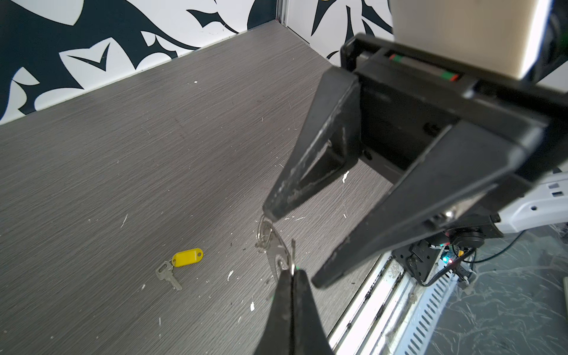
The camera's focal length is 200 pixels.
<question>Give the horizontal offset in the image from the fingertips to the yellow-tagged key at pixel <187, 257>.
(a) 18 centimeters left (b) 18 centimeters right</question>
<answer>a</answer>
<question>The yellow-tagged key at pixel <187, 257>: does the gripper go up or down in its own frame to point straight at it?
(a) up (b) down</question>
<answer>b</answer>
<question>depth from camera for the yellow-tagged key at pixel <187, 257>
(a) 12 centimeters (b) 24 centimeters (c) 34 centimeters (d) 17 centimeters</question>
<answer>c</answer>
